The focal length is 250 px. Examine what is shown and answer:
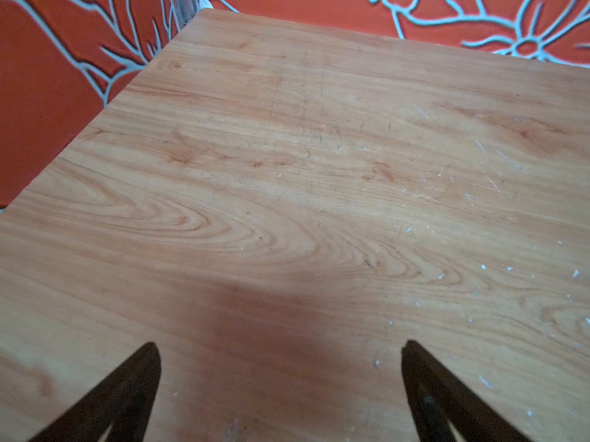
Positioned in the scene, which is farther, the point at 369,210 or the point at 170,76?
the point at 170,76

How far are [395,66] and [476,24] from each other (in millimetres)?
131

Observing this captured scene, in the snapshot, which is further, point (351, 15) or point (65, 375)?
point (351, 15)

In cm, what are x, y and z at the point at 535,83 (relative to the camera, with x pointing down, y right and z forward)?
(-15.9, 29.4, 32.3)

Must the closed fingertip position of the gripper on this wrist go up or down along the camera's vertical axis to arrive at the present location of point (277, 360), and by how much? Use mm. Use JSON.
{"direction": "down", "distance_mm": 28}

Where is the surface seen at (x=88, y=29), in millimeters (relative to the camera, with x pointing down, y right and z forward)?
(-186, -214, 235)

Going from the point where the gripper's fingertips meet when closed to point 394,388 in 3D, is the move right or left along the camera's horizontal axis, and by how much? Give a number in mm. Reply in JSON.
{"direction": "right", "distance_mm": 64}

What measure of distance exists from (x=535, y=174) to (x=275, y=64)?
29.5 cm

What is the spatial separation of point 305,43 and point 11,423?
0.44 m

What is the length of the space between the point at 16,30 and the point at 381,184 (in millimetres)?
327

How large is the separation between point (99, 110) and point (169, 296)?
23.6 centimetres

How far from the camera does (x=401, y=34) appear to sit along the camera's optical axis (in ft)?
1.21

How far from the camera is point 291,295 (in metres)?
0.17

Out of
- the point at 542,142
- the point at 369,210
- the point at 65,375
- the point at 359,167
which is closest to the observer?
the point at 65,375

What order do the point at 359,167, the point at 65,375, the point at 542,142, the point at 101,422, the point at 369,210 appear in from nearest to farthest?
the point at 101,422 < the point at 65,375 < the point at 369,210 < the point at 359,167 < the point at 542,142

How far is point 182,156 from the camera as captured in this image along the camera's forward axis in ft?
0.73

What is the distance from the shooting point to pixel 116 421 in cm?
6.4

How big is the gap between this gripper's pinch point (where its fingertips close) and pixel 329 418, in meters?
0.07

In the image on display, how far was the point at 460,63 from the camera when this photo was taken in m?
0.34

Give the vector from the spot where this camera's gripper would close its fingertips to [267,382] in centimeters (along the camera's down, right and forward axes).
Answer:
(3.7, -0.8, 4.7)

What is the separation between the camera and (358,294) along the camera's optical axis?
173mm

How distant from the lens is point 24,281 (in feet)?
0.52

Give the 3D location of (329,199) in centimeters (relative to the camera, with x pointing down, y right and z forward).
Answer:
(-1.8, 2.8, 21.1)

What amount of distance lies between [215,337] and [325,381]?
0.07 m

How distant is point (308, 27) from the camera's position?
37.2cm

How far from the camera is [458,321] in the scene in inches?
6.66

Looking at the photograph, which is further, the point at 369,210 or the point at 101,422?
the point at 369,210
